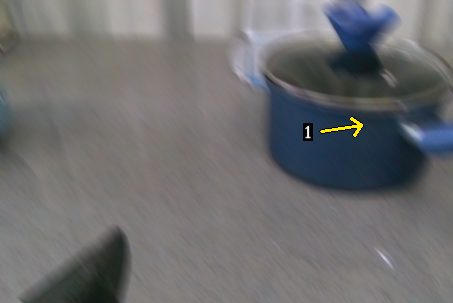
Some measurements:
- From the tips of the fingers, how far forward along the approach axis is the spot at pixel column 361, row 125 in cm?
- 21 cm
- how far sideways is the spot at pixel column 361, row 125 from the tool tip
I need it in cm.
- right by 7 cm
